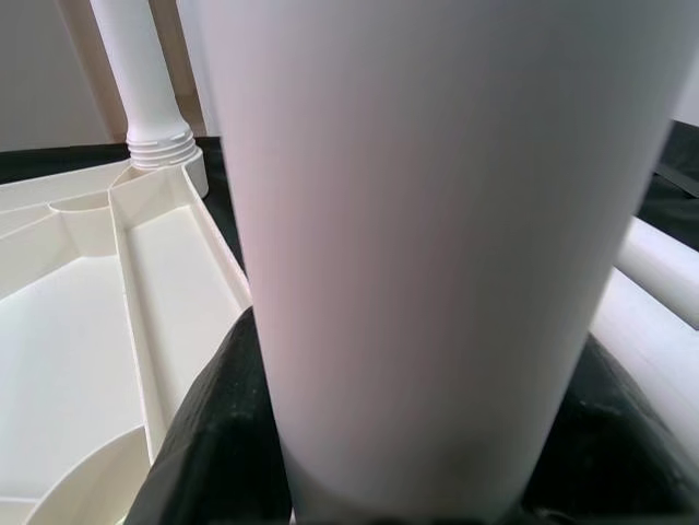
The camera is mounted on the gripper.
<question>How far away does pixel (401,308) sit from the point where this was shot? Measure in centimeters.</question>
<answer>It's 5.1 cm away.</answer>
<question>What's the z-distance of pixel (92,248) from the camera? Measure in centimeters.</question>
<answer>It's 27.4 cm away.</answer>
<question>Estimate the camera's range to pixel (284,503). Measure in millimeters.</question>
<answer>Somewhere near 65 mm.</answer>
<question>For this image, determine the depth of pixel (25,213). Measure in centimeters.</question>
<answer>Maybe 28.1 cm.</answer>
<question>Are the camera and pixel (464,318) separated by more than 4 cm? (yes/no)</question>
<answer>yes</answer>
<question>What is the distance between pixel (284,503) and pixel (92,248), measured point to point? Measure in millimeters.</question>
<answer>It's about 262 mm.</answer>
